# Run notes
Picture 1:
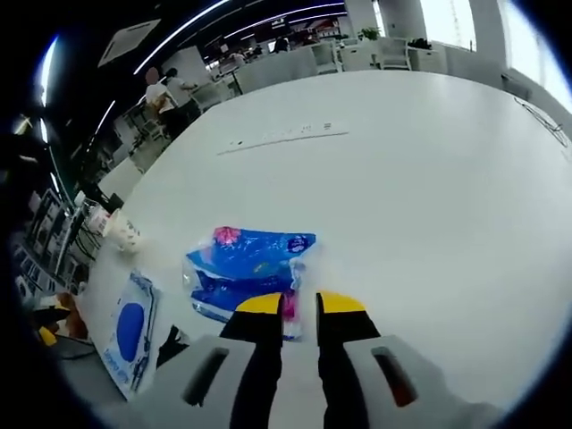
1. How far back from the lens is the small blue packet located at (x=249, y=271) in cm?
Estimated at 17.1 centimetres.
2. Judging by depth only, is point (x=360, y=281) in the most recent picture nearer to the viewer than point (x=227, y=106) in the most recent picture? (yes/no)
yes
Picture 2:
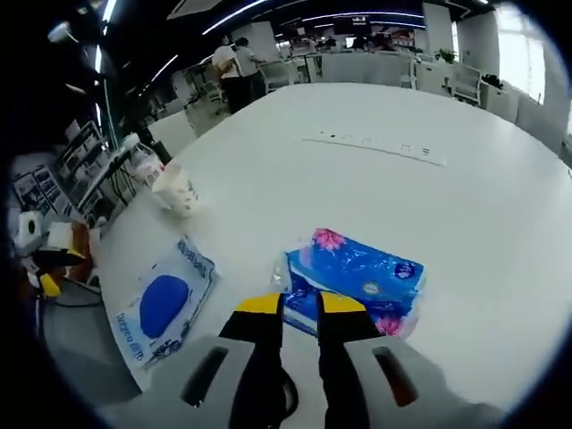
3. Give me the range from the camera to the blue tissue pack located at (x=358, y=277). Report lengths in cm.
Maybe 16.5 centimetres.
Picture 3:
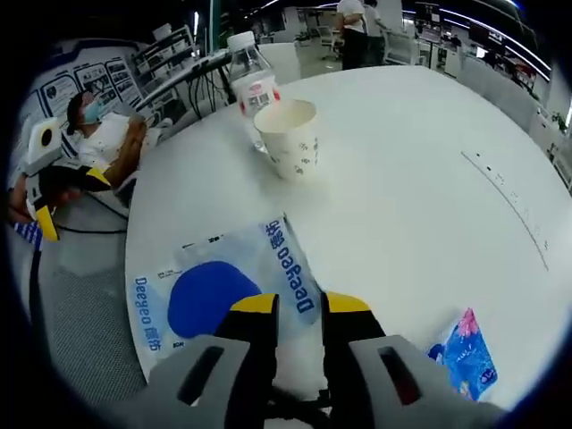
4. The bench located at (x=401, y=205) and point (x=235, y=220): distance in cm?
It's about 18.9 centimetres.
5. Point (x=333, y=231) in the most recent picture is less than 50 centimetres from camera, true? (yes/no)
yes
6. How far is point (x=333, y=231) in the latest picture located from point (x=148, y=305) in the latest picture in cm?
That's roughly 22.0 centimetres.
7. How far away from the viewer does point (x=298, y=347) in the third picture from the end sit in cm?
Depth: 13.3 centimetres.
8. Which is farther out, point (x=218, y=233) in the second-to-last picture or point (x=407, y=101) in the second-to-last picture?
Point (x=407, y=101) in the second-to-last picture sits farther back.
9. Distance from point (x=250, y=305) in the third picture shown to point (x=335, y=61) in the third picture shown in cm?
Looks like 452.7 centimetres.
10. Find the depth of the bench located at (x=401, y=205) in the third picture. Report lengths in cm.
Roughly 18.5 centimetres.
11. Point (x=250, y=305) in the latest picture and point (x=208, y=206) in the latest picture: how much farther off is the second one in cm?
13.6 centimetres.
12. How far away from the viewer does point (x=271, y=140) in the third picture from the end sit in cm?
I'd estimate 37.2 centimetres.
